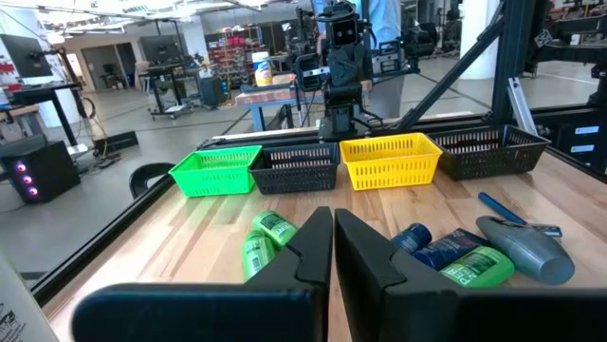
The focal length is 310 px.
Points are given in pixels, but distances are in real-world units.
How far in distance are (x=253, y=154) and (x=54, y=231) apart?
2677 mm

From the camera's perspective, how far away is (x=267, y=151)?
61.7 centimetres

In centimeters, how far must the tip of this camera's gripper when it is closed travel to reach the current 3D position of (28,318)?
14.2

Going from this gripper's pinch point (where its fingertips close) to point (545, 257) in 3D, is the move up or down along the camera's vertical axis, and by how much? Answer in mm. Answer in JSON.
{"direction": "down", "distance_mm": 57}

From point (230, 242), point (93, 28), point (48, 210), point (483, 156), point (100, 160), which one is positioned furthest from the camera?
point (93, 28)

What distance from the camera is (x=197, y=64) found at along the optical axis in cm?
488.2

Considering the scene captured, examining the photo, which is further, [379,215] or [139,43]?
[139,43]

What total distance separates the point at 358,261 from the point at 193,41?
5.408 metres

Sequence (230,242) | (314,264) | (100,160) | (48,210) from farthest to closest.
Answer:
(100,160) > (48,210) > (230,242) > (314,264)

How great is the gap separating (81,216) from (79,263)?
2792 mm

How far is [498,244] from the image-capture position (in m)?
0.319

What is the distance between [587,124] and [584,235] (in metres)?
0.499

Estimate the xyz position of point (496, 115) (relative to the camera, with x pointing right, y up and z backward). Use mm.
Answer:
(440, 134, -703)

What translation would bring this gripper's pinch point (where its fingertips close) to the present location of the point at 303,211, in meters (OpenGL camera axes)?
(-0.013, -0.040, -0.375)

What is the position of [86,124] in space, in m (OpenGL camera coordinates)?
(-3.122, 0.695, -4.349)

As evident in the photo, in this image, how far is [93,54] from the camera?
4.667 meters

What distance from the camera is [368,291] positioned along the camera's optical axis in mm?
68

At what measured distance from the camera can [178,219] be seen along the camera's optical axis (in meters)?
0.510

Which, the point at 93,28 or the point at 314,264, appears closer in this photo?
the point at 314,264

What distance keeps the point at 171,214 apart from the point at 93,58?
545.4 centimetres

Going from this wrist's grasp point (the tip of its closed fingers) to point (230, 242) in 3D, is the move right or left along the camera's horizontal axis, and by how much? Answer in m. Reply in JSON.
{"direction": "left", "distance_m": 0.114}

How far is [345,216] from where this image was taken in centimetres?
9.7

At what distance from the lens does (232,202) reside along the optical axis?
541 mm

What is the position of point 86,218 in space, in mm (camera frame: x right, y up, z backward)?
(-1863, -377, -2595)

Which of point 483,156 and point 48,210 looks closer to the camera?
point 483,156

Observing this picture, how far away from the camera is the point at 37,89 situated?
11.375ft

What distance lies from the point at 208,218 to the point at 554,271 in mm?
445
